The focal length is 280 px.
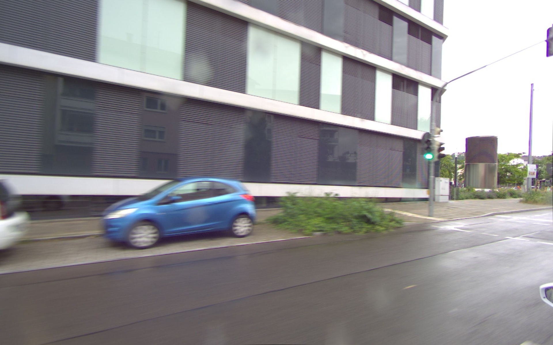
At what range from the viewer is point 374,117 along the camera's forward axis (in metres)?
16.5

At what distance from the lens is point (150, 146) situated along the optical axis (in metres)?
10.2

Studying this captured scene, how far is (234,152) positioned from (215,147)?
818 millimetres

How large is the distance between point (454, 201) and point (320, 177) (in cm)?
961

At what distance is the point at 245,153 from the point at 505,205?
15.1 m

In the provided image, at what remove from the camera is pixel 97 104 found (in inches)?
370

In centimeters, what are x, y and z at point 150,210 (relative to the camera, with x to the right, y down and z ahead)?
(-274, 74, 607)

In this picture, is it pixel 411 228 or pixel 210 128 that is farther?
pixel 210 128

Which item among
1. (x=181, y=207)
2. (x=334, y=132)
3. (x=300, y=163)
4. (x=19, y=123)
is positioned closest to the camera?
(x=181, y=207)

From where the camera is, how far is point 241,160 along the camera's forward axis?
12089 mm

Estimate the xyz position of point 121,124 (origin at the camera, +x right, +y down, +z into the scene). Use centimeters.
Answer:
(-544, -166, 981)

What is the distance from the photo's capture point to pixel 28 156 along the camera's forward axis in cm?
853

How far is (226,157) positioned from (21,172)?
649cm

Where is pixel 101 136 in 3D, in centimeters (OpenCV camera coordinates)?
(-597, -123, 957)

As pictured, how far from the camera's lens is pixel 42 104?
8616 mm

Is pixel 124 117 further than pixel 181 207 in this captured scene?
Yes

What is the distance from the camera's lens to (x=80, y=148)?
9135mm

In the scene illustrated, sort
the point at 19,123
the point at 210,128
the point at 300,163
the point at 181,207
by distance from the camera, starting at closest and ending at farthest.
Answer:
1. the point at 181,207
2. the point at 19,123
3. the point at 210,128
4. the point at 300,163

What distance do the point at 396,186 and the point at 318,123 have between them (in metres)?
7.02

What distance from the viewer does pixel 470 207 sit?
14.5 metres

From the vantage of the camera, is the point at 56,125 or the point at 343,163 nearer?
the point at 56,125

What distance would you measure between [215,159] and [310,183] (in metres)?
5.10

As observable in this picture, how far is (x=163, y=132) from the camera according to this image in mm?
10487
